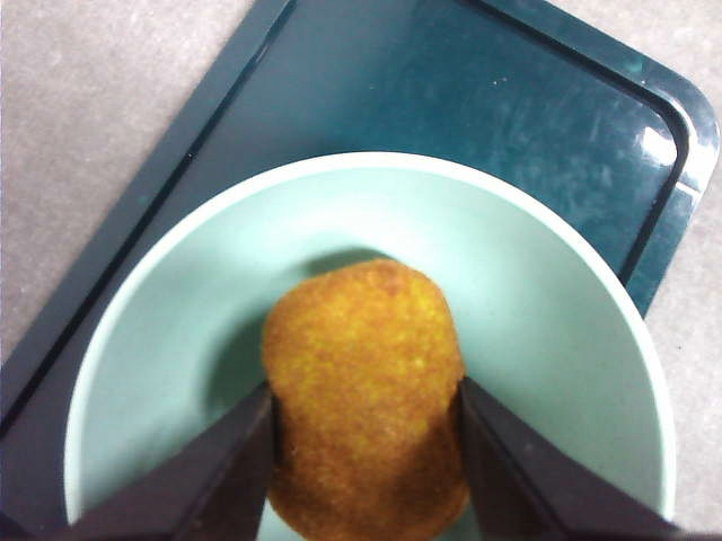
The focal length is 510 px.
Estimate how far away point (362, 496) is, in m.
0.104
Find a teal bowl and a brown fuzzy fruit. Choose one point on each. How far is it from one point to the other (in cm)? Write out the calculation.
Teal bowl: at (565, 327), depth ~ 12.4 cm
Brown fuzzy fruit: at (367, 373), depth ~ 10.5 cm
Difference across the image ~ 4.8 cm
Depth difference = 12.4 - 10.5 = 1.9 cm
Total distance = sqrt(difference across the image**2 + depth difference**2) = sqrt(4.8**2 + 1.9**2) = 5.2 cm
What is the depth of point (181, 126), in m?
0.172
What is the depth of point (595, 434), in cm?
11.8
